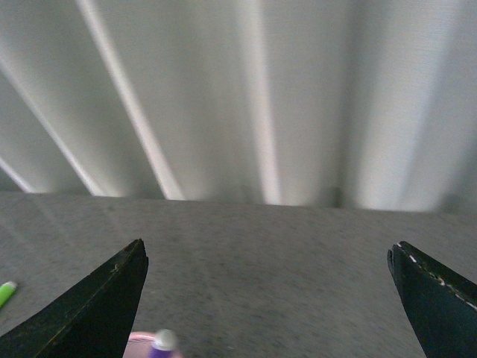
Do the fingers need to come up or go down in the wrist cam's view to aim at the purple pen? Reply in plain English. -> In the wrist camera image, pointing straight at the purple pen requires the gripper to move down.
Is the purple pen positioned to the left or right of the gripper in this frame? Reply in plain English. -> The side of the gripper that the purple pen is on is the left.
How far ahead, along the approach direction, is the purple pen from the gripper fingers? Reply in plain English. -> The forward distance from the fingertips along the approach axis to the purple pen is 4 cm.
